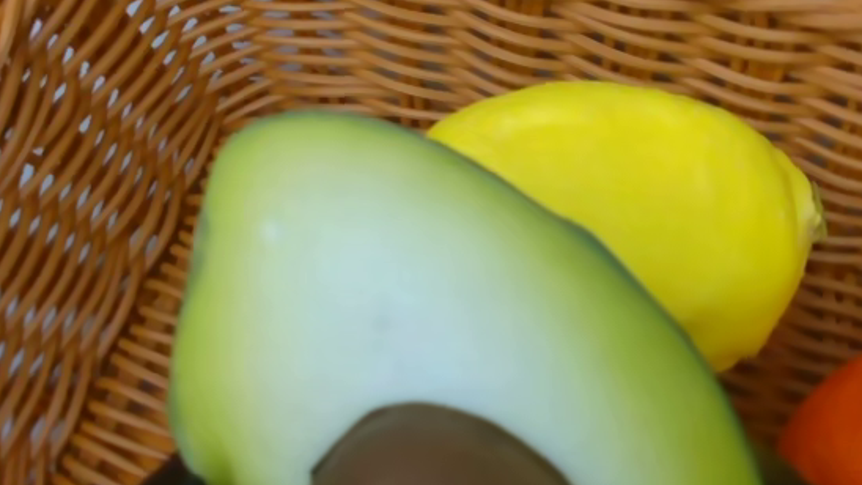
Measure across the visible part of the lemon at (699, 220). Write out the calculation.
True size ≈ 5.8 cm
Opposite edges: (534, 86), (791, 296)
Size in pixels = √((791 - 534)² + (296 - 86)²) = 332 px
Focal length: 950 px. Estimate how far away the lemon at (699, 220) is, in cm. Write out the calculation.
Depth = focal length × true size / size in pixels = 950 × 5.8 / 332 = 16.6 cm
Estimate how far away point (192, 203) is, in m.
0.226
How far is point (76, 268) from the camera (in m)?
0.202
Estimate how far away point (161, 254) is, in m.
0.221
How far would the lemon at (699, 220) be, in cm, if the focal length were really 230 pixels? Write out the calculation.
Depth = focal length × true size / size in pixels = 230 × 5.8 / 332 = 4.0 cm
